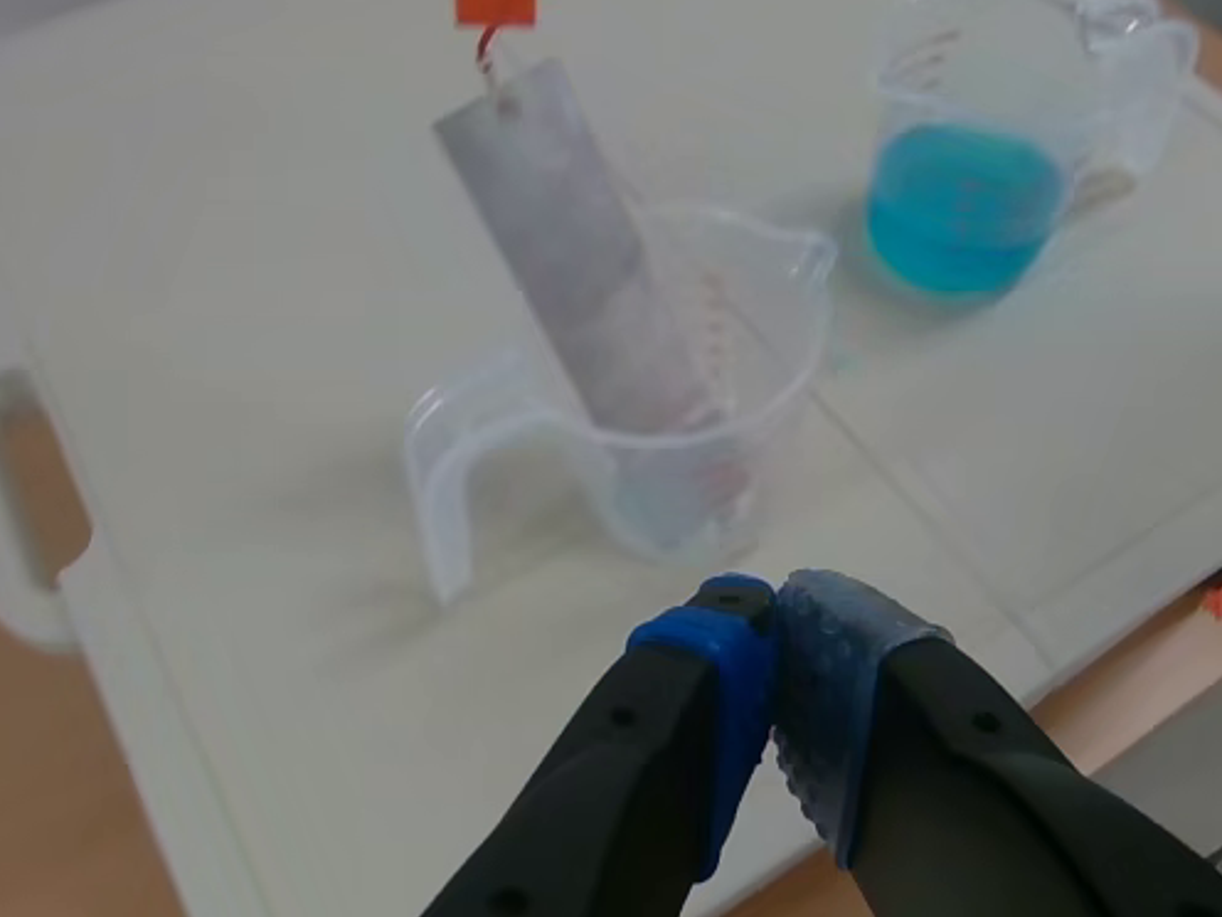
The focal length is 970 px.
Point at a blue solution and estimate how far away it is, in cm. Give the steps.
Position in the image: (962, 208)
Endpoints: (871, 194), (1051, 228)
Apparent size = √((1051 - 871)² + (228 - 194)²) = 183 px
Real size ≈ 7.3 cm
Depth = focal length · real size / apparent size = 970 · 7.3 / 183 = 38.7 cm
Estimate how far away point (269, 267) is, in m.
0.410
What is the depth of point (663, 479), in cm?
30.9
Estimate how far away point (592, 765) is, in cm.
8.4
